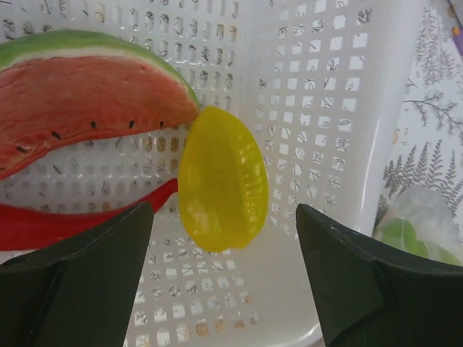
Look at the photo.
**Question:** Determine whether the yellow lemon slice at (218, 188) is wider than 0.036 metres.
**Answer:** Yes.

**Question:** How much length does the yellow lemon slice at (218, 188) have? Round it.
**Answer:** Approximately 0.09 metres.

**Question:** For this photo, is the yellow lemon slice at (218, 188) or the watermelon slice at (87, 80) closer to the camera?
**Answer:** The watermelon slice.

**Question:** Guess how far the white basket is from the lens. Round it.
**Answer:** Approximately 0.15 metres.

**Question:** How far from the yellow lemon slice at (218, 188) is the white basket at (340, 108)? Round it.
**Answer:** Approximately 0.08 metres.

